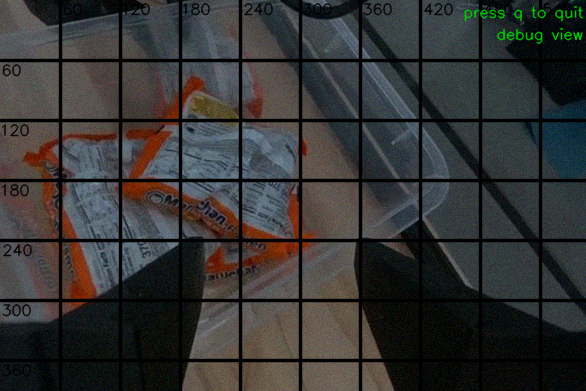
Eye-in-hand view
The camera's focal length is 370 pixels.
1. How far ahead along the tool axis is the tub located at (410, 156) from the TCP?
5.9 inches
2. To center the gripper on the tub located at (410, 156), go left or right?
right
